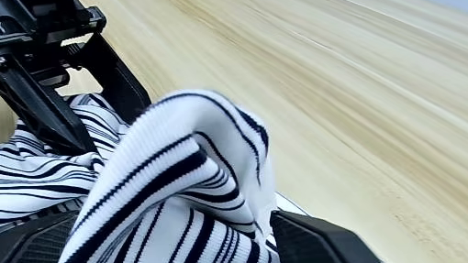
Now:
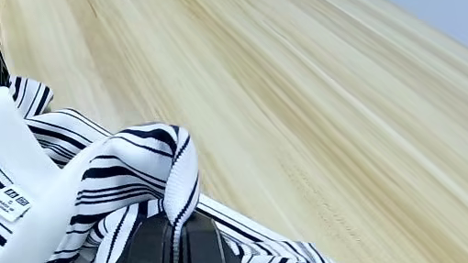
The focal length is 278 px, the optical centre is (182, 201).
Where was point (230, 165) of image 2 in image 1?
hidden
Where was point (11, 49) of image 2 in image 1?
hidden
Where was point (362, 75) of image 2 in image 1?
[438, 81]
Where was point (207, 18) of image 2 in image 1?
[239, 39]
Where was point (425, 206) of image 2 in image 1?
out of view
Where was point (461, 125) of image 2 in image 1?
out of view
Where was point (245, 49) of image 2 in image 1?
[292, 67]
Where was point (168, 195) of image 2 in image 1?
moved
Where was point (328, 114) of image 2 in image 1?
[424, 134]
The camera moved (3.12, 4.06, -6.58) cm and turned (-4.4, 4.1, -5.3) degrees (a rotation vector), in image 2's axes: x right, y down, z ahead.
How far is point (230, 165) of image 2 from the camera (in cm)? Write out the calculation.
In image 1: hidden, so can't triangulate
Depth by eye ≈ 23.4 cm
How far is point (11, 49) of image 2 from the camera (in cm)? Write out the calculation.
In image 1: hidden, so can't triangulate
Depth by eye ≈ 28.4 cm
